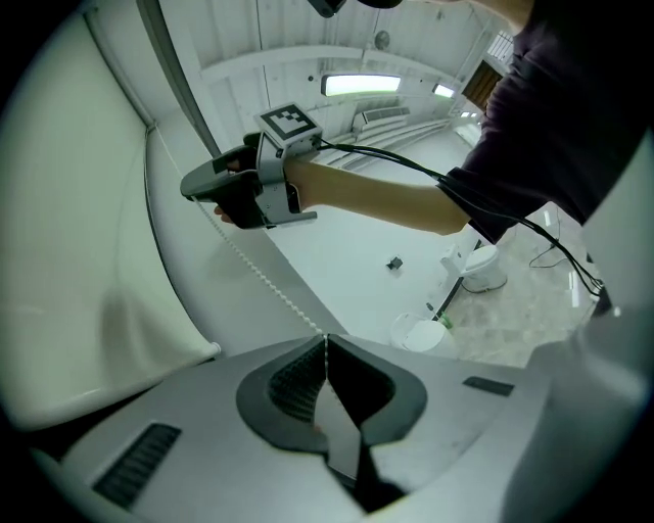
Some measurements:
**Question:** between the point at column 299, row 125 and the point at column 416, row 292 which is further from camera
**Answer:** the point at column 416, row 292

**Question:** between the point at column 455, row 290 and the point at column 409, row 171 which is further from camera
**Answer:** the point at column 409, row 171

**Question:** distance from camera to the point at column 433, row 313?
**Answer:** ~1.78 m

**Question:** From this vantage point, how far off is the point at column 359, row 332?
**Answer:** ~1.66 m

**Question:** What's the distance from my viewpoint to the point at column 415, row 322?
**Answer:** ~1.63 m

**Question:** For the log: distance between the point at column 359, row 332 and the point at column 455, row 290?
**Answer:** ~1.57 m

